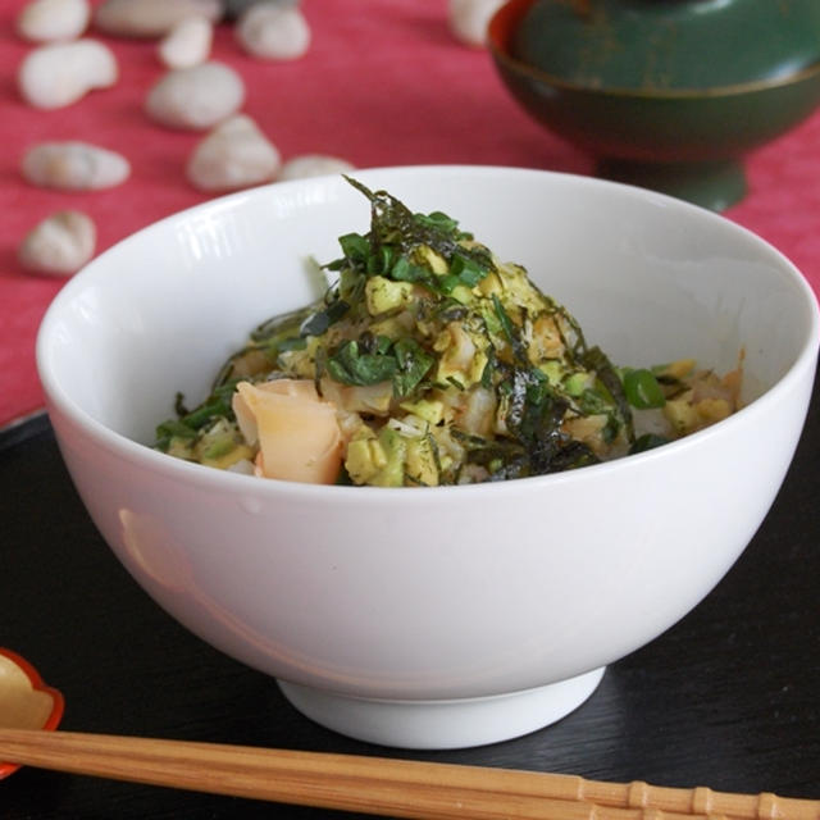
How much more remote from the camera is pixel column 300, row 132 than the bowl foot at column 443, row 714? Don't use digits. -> Thirteen inches
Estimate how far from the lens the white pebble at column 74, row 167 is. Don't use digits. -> Twenty-nine inches
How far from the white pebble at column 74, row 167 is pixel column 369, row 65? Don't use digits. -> Six inches
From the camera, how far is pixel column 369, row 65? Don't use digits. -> Thirty-three inches
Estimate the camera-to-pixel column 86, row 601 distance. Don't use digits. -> Nineteen inches
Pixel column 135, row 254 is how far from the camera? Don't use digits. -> Twenty inches
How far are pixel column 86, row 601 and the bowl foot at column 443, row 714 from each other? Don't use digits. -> Three inches
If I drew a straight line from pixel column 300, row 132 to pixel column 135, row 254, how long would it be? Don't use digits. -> Twelve inches
